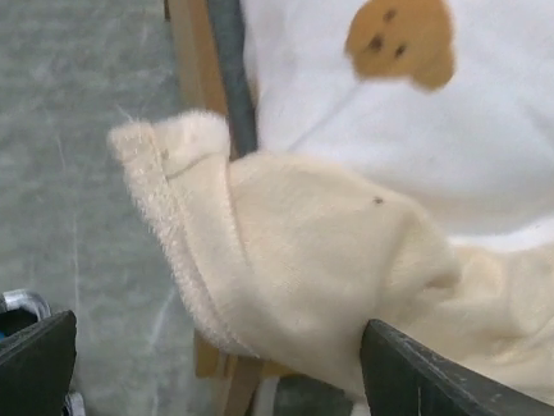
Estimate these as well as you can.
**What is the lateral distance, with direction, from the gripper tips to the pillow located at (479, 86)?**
Right 0.080 metres

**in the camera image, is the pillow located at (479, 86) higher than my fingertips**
Yes

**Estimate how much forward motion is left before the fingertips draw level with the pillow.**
Approximately 0.061 metres

